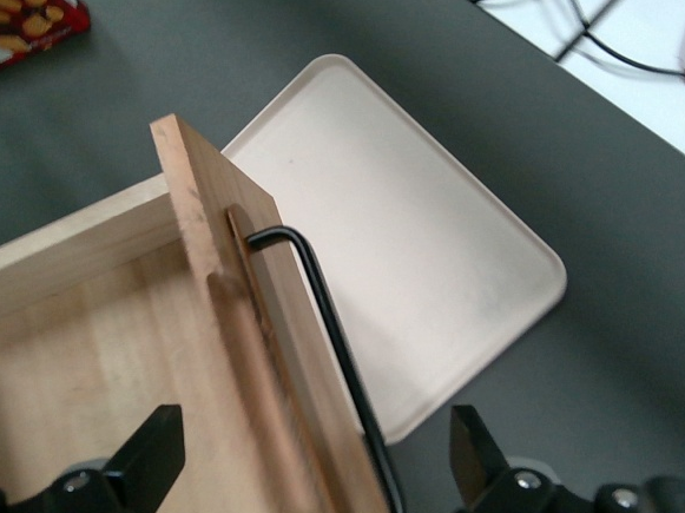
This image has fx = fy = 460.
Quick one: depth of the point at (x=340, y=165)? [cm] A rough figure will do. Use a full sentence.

The range from the camera to the point at (x=340, y=165) is 53 cm.

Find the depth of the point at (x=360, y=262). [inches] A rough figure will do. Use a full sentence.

Looking through the camera, the point at (x=360, y=262) is about 20 in away.

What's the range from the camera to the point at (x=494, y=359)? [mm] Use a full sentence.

From where the picture was taken, the point at (x=494, y=359) is about 467 mm away.

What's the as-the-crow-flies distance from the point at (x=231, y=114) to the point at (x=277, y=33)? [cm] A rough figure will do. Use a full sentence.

A straight line from the point at (x=231, y=114) to the point at (x=277, y=33) would be 12 cm long.

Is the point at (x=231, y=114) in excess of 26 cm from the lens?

Yes

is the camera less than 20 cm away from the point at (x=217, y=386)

No

